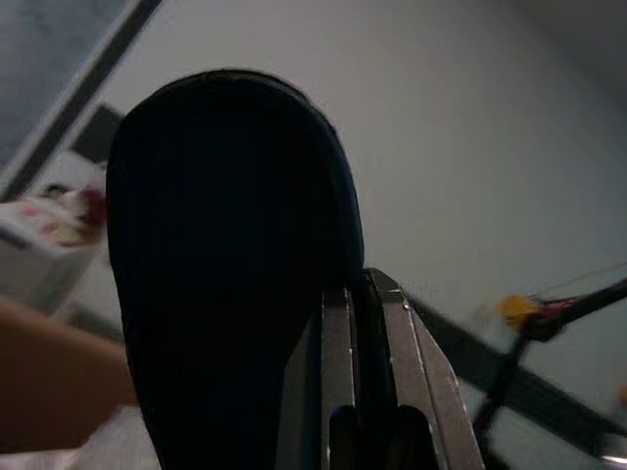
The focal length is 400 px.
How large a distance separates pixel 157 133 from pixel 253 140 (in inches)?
1.21

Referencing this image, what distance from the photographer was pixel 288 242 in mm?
116

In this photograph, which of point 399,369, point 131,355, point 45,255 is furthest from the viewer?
point 45,255

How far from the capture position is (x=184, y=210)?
0.125 metres

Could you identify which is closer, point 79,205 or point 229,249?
point 229,249

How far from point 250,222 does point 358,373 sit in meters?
0.063

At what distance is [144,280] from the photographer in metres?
0.133

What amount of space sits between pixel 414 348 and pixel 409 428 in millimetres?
14

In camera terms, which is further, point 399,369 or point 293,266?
point 293,266

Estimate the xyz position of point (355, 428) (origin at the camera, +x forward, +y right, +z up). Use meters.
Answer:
(0.064, 0.006, -0.031)

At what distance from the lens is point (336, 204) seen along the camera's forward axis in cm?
9.8

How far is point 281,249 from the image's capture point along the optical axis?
0.385 feet

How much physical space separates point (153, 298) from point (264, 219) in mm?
49

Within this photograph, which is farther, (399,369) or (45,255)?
(45,255)

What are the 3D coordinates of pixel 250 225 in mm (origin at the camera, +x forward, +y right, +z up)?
(120, -20, 2)

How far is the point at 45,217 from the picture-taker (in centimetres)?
107.4

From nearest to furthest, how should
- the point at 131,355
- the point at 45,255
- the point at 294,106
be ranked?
the point at 294,106
the point at 131,355
the point at 45,255

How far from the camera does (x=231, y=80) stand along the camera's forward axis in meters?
0.103

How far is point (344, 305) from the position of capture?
8.6cm

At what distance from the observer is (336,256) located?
4.25 inches

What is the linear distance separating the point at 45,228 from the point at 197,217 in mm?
1159

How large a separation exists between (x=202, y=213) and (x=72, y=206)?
1.230 meters

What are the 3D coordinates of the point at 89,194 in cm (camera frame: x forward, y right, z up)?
(122.1, -70.2, 12.2)
